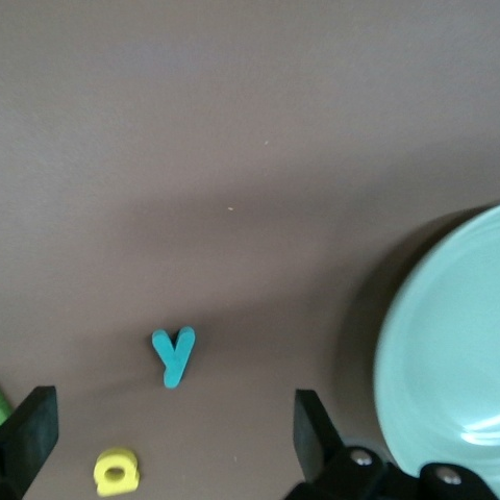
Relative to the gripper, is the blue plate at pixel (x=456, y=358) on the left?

no

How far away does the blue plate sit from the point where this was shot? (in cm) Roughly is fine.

24 cm

